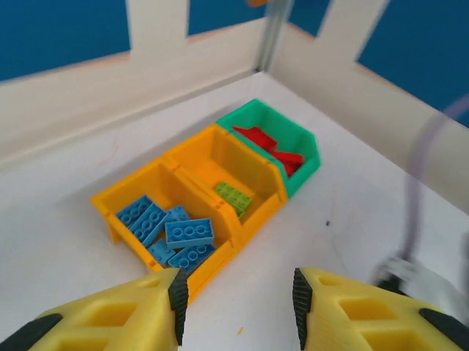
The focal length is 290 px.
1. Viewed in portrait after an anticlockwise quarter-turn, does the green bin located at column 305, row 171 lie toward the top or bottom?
Top.
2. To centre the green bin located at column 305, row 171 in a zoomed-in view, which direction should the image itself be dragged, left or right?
Left.
